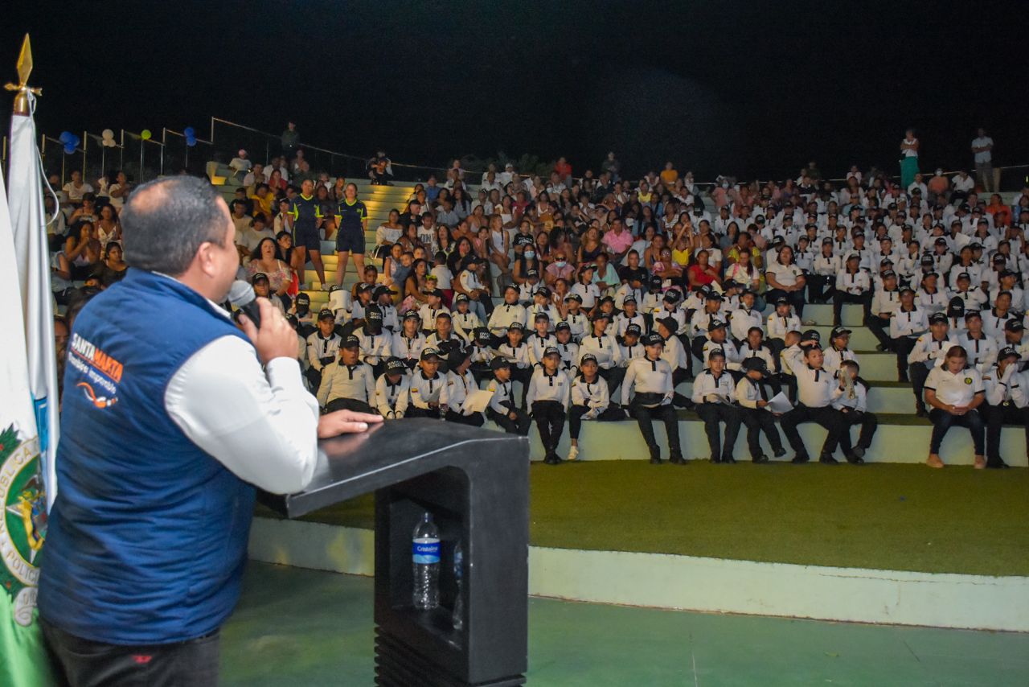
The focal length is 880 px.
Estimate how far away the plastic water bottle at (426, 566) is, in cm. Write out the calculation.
Edge pixels: (426, 512), (426, 610)
Real span ≈ 22.7 cm
Apparent span = 610 - 512 = 98 px
Distance = focal length * real span / apparent span = 880 * 22.7 / 98 = 203.8 cm
